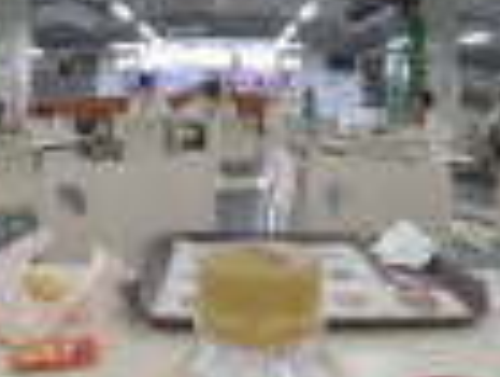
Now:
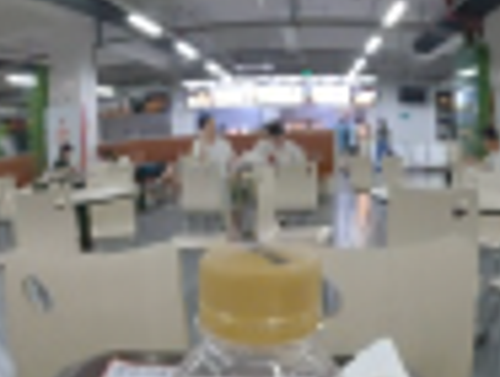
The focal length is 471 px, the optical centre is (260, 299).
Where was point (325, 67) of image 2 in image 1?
[255, 32]
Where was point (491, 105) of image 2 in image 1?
[422, 74]
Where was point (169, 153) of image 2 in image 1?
[101, 112]
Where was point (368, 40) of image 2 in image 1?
[302, 7]
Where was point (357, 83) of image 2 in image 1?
[285, 49]
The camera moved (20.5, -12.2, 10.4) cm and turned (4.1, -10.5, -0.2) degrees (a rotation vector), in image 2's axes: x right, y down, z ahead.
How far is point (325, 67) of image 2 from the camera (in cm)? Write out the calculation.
Match in image 1: (255, 32)
Lens distortion: too large to triangulate
Depth ≈ 731.8 cm
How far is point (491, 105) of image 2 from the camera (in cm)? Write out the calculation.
Match in image 1: (422, 74)
Lens distortion: too large to triangulate
Depth ≈ 582.3 cm
